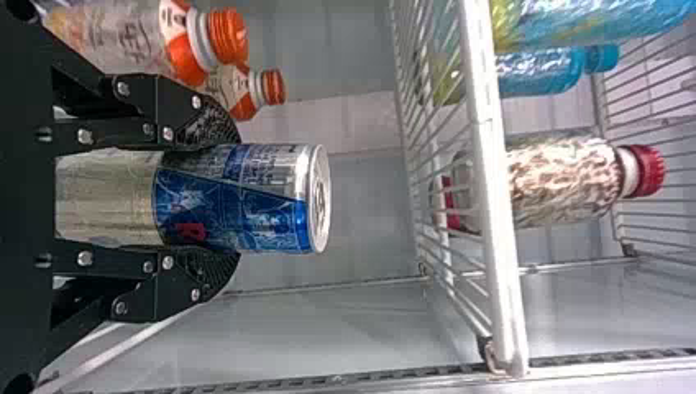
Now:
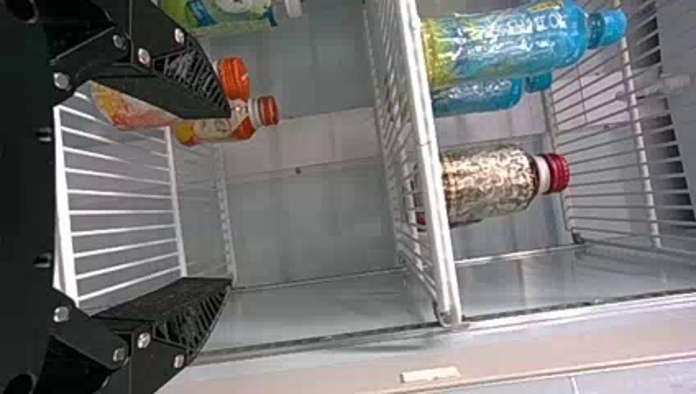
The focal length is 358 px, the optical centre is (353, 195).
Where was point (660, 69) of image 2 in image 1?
out of view
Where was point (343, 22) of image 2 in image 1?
out of view
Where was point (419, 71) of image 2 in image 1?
[480, 20]
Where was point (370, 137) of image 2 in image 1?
[389, 124]
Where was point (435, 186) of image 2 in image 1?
[495, 179]
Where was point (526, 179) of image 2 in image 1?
[609, 177]
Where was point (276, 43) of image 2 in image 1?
[286, 14]
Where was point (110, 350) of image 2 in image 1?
on the gripper
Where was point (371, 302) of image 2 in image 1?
[389, 323]
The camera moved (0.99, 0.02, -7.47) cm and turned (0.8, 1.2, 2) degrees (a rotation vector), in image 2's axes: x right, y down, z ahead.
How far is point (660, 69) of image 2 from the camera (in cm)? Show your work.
Match in image 1: out of view, so can't triangulate
Estimated depth: about 59.0 cm
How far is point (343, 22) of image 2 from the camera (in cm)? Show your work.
Match in image 1: out of view, so can't triangulate
Estimated depth: about 61.1 cm
